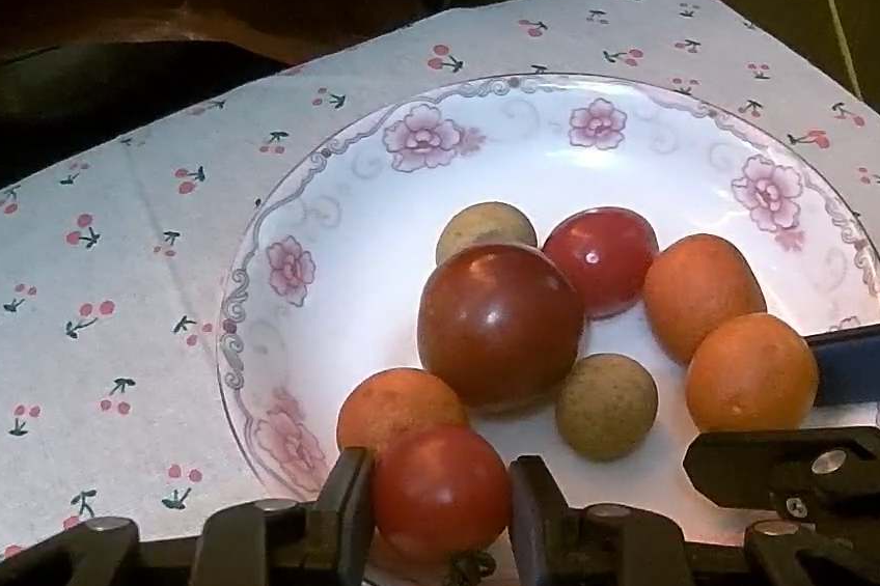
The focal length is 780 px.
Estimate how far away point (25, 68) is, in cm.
33.9
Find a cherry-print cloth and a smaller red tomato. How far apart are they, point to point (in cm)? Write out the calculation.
Cherry-print cloth: pixel (11, 379), depth ~ 22.3 cm
Smaller red tomato: pixel (600, 248), depth ~ 20.4 cm
Offset across the image ~ 18.6 cm
Depth offset = 22.3 - 20.4 = 1.9 cm
Straight-line distance = sqrt(offset across the image**2 + depth offset**2) = sqrt(18.6**2 + 1.9**2) = 18.7 cm
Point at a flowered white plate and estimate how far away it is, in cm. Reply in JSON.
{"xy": [329, 271], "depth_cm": 22.6}
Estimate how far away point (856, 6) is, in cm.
43.0
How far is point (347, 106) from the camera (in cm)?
29.4
